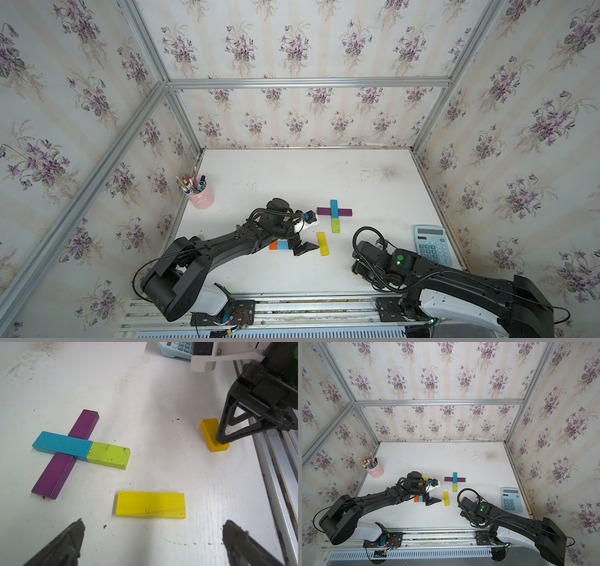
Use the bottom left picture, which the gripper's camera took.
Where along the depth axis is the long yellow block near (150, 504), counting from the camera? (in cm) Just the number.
18.7
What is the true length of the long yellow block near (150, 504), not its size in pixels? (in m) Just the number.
0.091
